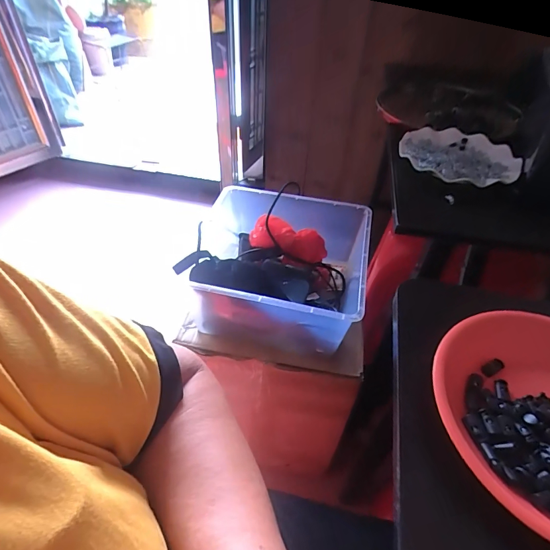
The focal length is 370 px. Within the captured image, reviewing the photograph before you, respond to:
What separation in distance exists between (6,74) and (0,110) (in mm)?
162

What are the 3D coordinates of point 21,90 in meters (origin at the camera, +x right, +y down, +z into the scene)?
(-1.111, -0.809, 1.623)

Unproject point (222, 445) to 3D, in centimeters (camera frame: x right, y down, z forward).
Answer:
(-3.5, 11.5, 24.9)

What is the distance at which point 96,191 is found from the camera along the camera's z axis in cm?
197.0

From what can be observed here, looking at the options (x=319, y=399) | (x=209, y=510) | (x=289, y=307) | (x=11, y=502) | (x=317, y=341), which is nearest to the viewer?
(x=11, y=502)

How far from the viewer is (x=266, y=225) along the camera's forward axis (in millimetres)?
752

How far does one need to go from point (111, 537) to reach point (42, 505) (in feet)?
0.117

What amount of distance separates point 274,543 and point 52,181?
2.176m

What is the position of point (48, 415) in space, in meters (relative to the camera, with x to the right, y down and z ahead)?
(-0.110, 0.069, 0.180)

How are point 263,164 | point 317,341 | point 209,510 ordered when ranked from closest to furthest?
point 209,510 → point 317,341 → point 263,164

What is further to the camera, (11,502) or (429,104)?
(429,104)

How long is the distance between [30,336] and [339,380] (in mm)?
522

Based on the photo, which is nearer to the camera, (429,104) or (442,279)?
(442,279)

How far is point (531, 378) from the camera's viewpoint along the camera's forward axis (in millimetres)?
329

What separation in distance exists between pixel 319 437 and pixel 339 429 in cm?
5.8

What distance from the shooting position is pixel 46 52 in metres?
2.176

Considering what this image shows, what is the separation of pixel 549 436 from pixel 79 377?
0.325m

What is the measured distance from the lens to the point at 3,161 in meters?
1.744

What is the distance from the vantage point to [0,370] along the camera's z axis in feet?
0.519

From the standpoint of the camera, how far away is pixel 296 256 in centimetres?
74.7

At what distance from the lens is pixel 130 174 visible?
1918 mm

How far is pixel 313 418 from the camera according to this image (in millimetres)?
725

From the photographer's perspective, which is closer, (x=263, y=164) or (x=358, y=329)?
(x=358, y=329)
